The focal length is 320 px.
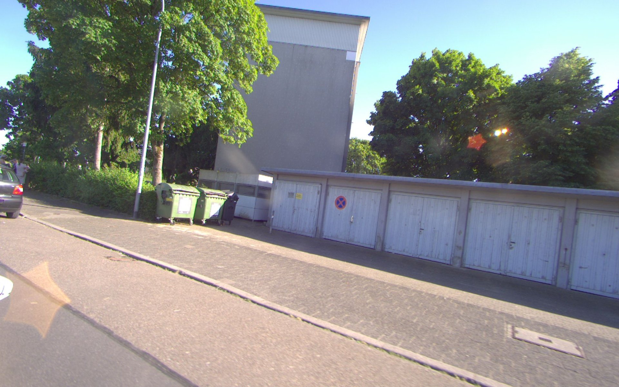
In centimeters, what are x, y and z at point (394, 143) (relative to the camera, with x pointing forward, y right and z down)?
(2335, 614, -416)

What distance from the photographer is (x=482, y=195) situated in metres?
10.6

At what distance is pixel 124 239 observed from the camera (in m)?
8.29

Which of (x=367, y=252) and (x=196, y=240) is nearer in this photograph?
(x=196, y=240)

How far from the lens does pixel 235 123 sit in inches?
595

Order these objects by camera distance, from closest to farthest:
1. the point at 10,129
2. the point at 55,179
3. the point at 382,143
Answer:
the point at 55,179 → the point at 382,143 → the point at 10,129

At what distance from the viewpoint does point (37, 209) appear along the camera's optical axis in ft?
37.3

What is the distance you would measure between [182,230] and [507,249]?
35.0 feet

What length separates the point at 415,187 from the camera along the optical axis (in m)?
11.8

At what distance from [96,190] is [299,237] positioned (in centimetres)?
894

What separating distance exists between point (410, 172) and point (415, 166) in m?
5.49

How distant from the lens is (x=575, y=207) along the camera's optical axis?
363 inches

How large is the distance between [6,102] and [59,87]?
40465 mm

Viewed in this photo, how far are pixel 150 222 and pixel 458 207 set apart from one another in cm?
1103

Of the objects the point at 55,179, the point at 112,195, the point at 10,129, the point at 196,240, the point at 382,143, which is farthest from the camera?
the point at 10,129

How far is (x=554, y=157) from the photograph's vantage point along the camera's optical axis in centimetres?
1784

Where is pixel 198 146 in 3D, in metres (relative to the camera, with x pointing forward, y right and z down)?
(39.36, -13.87, -6.67)

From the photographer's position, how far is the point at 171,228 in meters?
10.9

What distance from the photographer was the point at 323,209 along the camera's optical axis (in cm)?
1397

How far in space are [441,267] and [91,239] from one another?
10083mm

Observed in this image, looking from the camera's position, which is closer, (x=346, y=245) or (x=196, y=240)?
(x=196, y=240)

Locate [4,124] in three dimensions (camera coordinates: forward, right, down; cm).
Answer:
(4152, -4001, -977)

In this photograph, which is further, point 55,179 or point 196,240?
point 55,179
